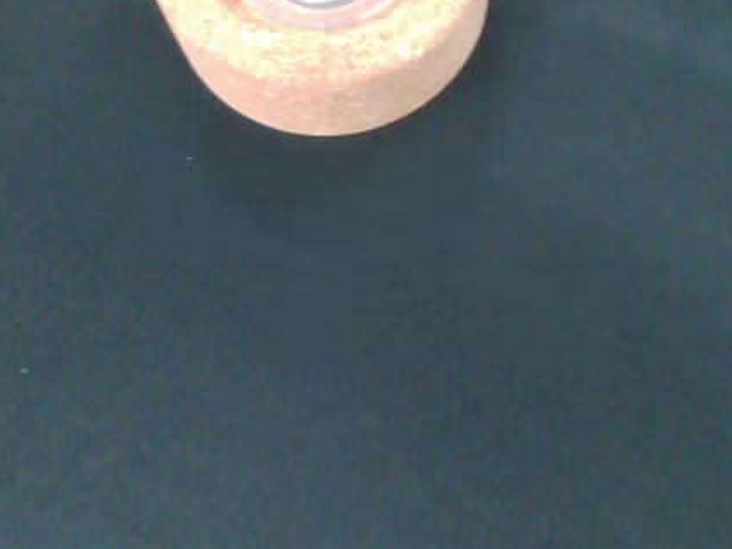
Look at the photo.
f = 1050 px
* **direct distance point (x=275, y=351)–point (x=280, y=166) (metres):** 0.044
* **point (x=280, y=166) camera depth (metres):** 0.250
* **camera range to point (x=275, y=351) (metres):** 0.240
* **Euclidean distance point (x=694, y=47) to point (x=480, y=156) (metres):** 0.058
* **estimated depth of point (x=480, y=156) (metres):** 0.248
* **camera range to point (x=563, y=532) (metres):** 0.228
